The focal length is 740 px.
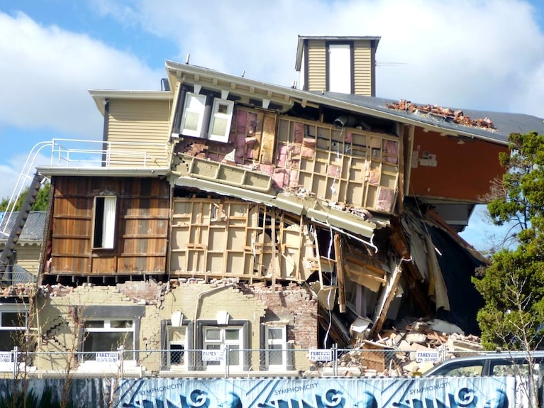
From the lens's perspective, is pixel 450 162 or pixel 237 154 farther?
pixel 450 162

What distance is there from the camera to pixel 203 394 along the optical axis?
46.2 feet

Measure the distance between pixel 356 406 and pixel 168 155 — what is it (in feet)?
36.6

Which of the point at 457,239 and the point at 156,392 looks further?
the point at 457,239

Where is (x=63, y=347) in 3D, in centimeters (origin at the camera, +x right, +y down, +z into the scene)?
(-588, 404, 2090)

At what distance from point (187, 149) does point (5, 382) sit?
9685mm

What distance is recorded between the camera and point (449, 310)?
80.8ft

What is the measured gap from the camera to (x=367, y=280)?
2248cm

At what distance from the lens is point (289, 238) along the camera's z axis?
21.8 m

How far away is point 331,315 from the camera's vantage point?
22.1 m

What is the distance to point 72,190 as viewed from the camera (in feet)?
71.8

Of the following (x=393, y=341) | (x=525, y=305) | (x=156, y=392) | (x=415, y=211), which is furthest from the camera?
(x=415, y=211)

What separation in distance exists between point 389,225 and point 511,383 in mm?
8934

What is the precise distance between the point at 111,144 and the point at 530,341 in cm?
1473

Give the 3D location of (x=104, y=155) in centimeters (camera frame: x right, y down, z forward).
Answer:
(-548, -158, 2427)

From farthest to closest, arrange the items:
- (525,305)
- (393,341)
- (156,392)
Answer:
(393,341) > (525,305) > (156,392)

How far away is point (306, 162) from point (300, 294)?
13.0 ft

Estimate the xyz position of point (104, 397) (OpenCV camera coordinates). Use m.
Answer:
(-3.18, 3.66, 14.07)

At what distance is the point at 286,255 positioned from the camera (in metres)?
21.7

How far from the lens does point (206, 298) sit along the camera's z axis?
69.3ft

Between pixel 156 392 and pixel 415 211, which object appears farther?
pixel 415 211

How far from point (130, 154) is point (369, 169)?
25.4 feet

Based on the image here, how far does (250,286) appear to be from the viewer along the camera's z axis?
21341mm
